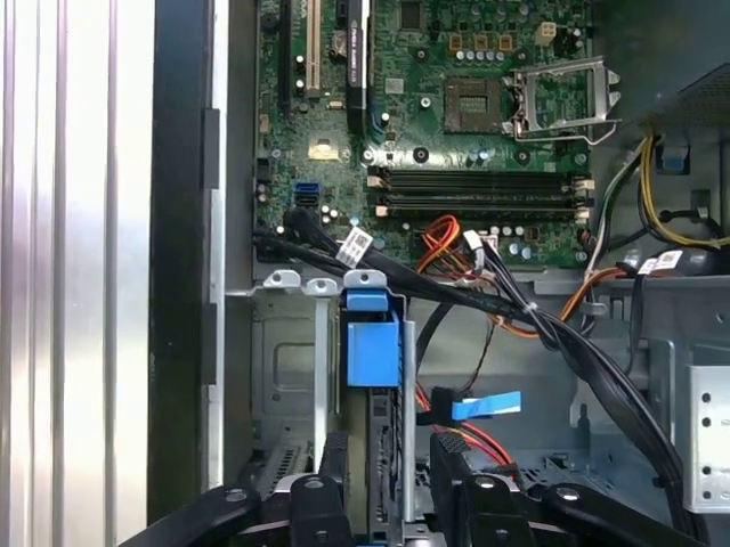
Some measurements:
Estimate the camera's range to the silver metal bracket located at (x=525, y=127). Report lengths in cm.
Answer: 32.9 cm
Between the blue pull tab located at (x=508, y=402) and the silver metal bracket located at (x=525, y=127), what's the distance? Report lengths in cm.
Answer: 22.8 cm
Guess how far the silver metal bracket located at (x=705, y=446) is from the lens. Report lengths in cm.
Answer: 18.5 cm
